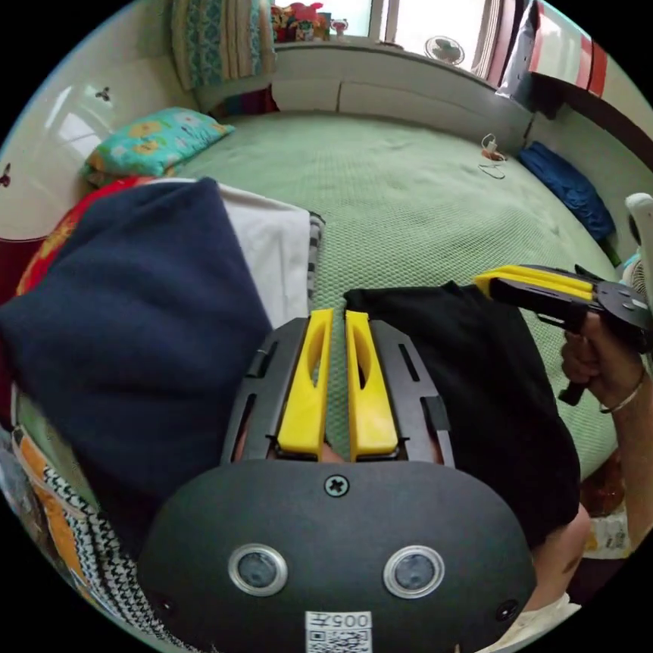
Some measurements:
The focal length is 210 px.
Prompt: How far is the spot at pixel column 182, row 412 from where the picture was taken?
Response: From where the picture was taken, the spot at pixel column 182, row 412 is about 10.3 cm away.

Prompt: Calculate the distance from the spot at pixel column 182, row 412 to the spot at pixel column 197, row 265.
Response: The spot at pixel column 197, row 265 lies at a distance from the spot at pixel column 182, row 412 of about 11.3 cm.

Prompt: Estimate depth: the spot at pixel column 197, row 265.
Response: Relative to the camera, the spot at pixel column 197, row 265 sits at a depth of 15.1 cm.

Prompt: how far away is the spot at pixel column 498, row 480 from the spot at pixel column 489, row 340
Response: The segment joining the spot at pixel column 489, row 340 and the spot at pixel column 498, row 480 has a length of 17.6 cm.

Prompt: Is the spot at pixel column 242, row 476 more than 10 cm from where the picture was taken? True or false?
Response: False.

